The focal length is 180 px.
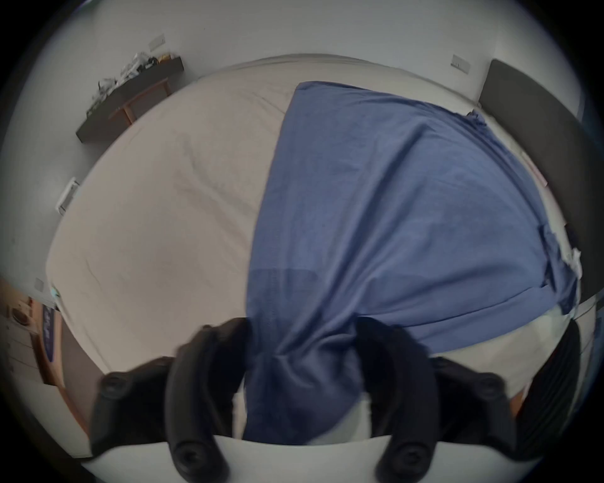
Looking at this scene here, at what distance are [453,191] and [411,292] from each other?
0.134m

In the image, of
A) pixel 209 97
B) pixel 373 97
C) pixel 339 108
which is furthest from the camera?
pixel 209 97

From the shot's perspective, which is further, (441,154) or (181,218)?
(441,154)

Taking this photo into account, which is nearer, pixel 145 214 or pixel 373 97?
pixel 145 214

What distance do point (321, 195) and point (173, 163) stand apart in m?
0.209

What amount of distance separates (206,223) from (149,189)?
0.433 feet

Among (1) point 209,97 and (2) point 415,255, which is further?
(1) point 209,97

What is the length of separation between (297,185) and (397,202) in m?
0.113

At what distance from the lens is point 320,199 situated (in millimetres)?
154

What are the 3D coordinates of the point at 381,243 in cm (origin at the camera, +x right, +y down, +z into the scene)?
(7.7, 0.1, 16.2)

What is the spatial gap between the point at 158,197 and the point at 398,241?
269 mm

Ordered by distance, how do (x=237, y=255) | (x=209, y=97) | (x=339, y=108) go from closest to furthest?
(x=237, y=255)
(x=339, y=108)
(x=209, y=97)

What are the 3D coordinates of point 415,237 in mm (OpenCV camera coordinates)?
(117, -5, 161)

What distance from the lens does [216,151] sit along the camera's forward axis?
19.2cm

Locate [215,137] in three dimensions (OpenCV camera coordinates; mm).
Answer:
(-126, -152, 211)

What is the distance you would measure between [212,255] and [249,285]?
0.040m

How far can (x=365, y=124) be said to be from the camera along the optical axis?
0.214 m

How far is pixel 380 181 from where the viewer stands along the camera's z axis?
0.179 metres

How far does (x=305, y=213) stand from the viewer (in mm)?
148

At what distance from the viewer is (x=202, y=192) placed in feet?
0.520

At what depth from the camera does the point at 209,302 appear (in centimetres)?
11.1

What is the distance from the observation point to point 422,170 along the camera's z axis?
0.170m

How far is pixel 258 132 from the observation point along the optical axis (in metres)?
0.206
